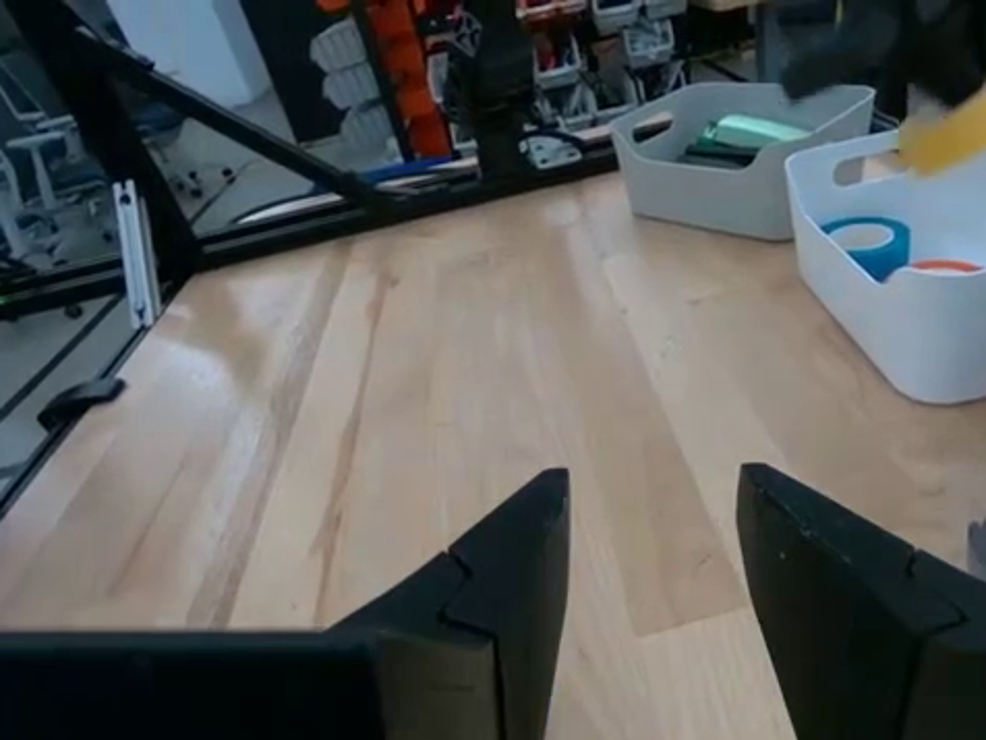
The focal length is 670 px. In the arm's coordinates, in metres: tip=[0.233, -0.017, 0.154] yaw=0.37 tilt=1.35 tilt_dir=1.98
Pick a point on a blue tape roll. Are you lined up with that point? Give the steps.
Blue tape roll: at (877, 247)
Going straight down, the gripper lands: below the image
Error right in the image ≈ 0.156 m
Error up in the image ≈ 0.321 m
Image right, in the arm's axes = (cos(yaw), sin(yaw)) = (cos(0.37), sin(0.37)) = (0.932, 0.362)
Image up, in the arm's axes = (-sin(yaw), cos(yaw)) = (-0.362, 0.932)
Move = error right × image right + error up × image up = 0.156 × (0.932, 0.362) + 0.321 × (-0.362, 0.932) = (0.029, 0.356) m
Goal = tip + move = (0.233, -0.017) + (0.029, 0.356) = (0.262, 0.339) m
Distance to move = √(0.029² + 0.356²) = 0.357 m
Lined up (within 0.02 m)? 0.357 ≥ 0.02, so no
